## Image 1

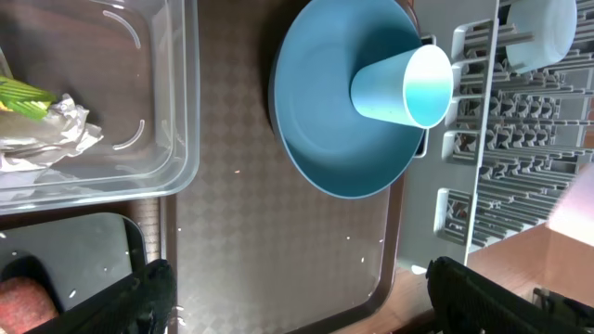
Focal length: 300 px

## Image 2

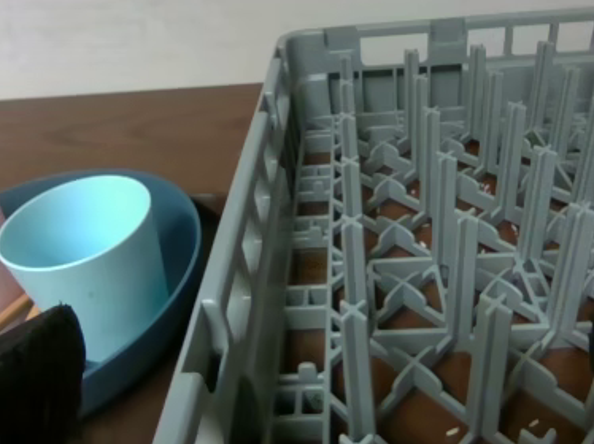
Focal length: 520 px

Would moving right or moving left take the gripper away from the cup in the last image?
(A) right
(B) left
(A) right
